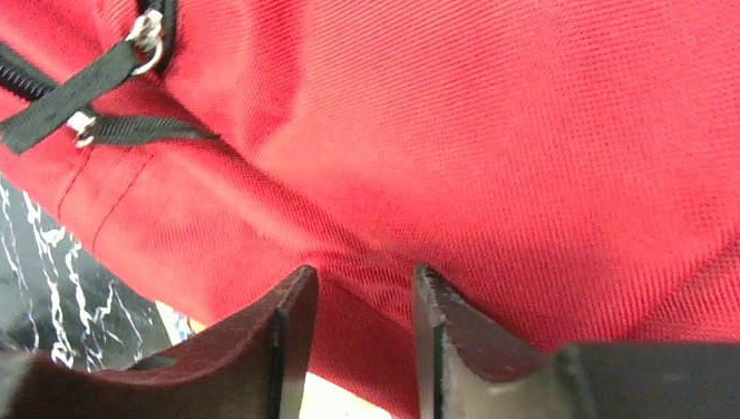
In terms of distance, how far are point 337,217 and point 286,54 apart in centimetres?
4.9

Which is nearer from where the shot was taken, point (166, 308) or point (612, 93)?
point (612, 93)

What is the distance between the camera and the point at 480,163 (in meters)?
0.117

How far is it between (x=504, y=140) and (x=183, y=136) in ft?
0.353

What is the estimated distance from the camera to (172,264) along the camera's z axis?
183 millimetres

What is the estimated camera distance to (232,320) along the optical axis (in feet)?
0.312

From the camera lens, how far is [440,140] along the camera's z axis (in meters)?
0.120

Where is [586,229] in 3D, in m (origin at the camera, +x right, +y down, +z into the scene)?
(0.051, 0.005, 0.111)

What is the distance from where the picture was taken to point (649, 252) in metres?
0.105

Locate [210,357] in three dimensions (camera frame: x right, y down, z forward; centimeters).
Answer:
(-2.5, 2.3, 7.7)

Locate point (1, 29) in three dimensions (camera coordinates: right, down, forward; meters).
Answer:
(-0.136, -0.067, 0.184)

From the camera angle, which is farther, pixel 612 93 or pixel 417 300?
pixel 417 300

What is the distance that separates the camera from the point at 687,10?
0.088 metres

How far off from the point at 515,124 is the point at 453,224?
1.24 inches

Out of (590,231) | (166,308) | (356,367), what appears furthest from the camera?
(166,308)

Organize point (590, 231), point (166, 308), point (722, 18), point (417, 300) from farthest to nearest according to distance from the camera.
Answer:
1. point (166, 308)
2. point (417, 300)
3. point (590, 231)
4. point (722, 18)

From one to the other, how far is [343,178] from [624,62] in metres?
0.076

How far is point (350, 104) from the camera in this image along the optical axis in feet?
0.423

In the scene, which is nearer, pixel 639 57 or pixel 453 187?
pixel 639 57

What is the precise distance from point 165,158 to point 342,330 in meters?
0.089

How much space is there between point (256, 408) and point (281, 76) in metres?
0.091

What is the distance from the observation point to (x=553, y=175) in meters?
0.109

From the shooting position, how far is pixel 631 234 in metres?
0.106
